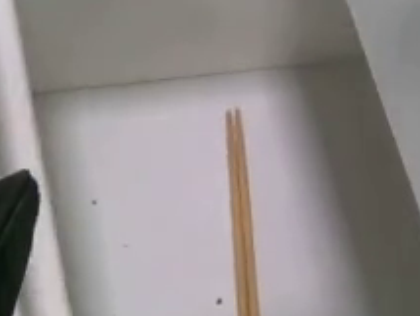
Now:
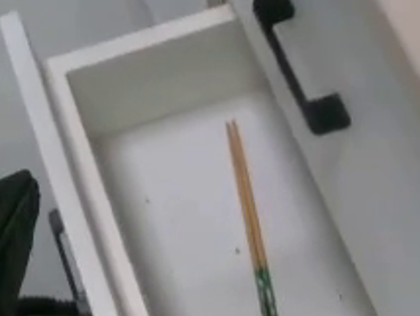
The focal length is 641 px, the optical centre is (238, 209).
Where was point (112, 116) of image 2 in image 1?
[62, 63]
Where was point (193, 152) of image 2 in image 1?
[174, 141]
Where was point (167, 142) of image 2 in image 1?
[137, 119]
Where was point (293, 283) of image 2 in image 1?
out of view
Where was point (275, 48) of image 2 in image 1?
out of view
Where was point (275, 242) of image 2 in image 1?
[276, 296]
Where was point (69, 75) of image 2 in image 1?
out of view
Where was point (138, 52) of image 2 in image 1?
out of view
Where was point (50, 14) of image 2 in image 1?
out of view
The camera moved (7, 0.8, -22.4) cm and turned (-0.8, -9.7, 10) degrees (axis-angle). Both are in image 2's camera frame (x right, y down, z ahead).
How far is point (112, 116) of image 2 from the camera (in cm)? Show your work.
In image 1: (62, 63)
Lens distortion: small
Without the rotation = (62, 63) rotated by (0.8, 9.7, -10) degrees = (151, 81)
Disparity in x = 151 - 112 = 39 px
Pixels from centre = 151 - 238 = -87 px
Depth = (focal length · move right - pixels from centre · move ahead) / disparity = (641 · 7 - (-87) · (-22.4)) / 39 = (4487 - 1948.8) / 39 = 2538.2 / 39 = 65.1 cm
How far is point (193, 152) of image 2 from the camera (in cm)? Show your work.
In image 1: (174, 141)
Lens distortion: small
Without the rotation = (174, 141) rotated by (0.8, 9.7, -10) degrees = (271, 135)
Disparity in x = 271 - 193 = 78 px
Pixels from centre = 271 - 238 = 33 px
Depth = (focal length · move right - pixels from centre · move ahead) / disparity = (641 · 7 - 33 · (-22.4)) / 78 = (4487 - (-739.2)) / 78 = 5226.2 / 78 = 67.0 cm
